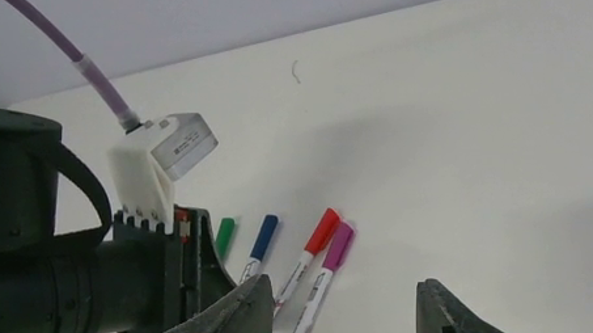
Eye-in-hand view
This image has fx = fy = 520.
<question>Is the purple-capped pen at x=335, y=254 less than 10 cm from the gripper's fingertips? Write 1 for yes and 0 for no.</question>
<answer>0</answer>
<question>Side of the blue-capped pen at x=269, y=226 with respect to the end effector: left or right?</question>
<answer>Left.</answer>
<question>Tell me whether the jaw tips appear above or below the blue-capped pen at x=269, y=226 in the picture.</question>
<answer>Below.</answer>
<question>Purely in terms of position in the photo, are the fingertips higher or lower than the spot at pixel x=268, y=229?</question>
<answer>Lower.</answer>
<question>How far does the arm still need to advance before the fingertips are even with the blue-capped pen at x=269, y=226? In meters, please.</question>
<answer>Approx. 0.204 m.</answer>
